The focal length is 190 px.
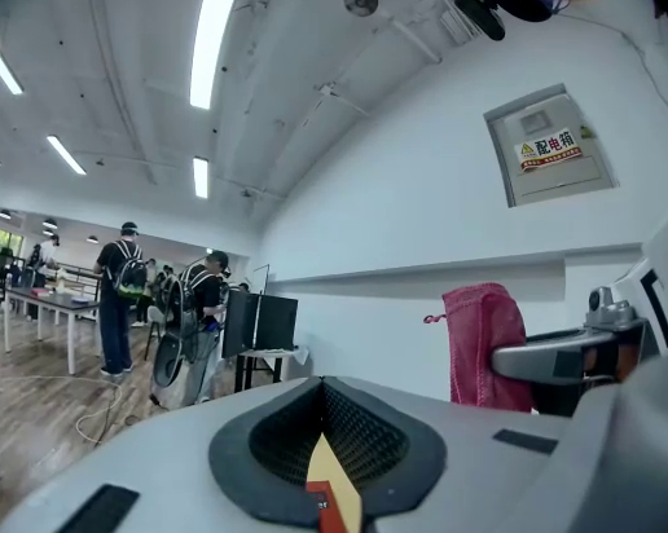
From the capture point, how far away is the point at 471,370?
0.154m

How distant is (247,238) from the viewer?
4.657 m

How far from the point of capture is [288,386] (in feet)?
0.290

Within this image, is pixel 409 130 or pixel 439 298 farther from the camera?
pixel 409 130

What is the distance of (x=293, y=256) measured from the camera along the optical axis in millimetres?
2616

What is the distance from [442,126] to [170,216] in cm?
523.3

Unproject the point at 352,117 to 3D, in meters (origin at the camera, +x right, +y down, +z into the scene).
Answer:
(0.230, -1.657, 1.897)

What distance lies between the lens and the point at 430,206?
1.014 metres

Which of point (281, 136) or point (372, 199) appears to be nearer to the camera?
point (372, 199)

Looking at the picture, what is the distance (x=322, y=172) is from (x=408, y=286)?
6.301 feet

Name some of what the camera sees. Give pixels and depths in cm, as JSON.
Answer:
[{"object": "cloth", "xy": [483, 346], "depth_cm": 15.7}]

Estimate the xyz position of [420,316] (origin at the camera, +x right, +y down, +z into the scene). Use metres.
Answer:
(0.502, 0.283, 1.071)

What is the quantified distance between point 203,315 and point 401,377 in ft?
5.136

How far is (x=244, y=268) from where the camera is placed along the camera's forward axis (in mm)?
4756

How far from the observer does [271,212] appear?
4.401m

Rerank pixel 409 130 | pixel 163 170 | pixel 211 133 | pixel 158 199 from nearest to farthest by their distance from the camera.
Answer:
pixel 409 130
pixel 211 133
pixel 163 170
pixel 158 199

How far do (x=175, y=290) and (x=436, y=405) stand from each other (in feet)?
5.891

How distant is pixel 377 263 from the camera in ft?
4.144
